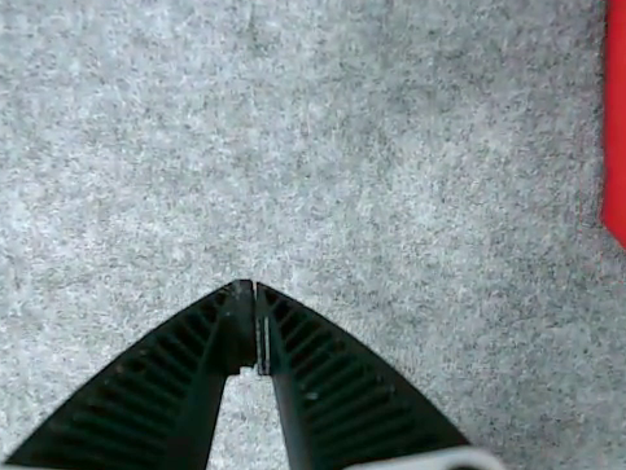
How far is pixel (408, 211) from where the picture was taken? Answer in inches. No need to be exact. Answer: 8 in.
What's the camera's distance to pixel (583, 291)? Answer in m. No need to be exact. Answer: 0.20 m.
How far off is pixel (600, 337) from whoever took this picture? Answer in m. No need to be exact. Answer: 0.21 m.
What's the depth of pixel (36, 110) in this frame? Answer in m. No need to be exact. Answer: 0.18 m.
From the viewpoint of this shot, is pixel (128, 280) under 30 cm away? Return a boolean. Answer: True
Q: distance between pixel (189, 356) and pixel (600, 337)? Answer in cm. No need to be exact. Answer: 16 cm.
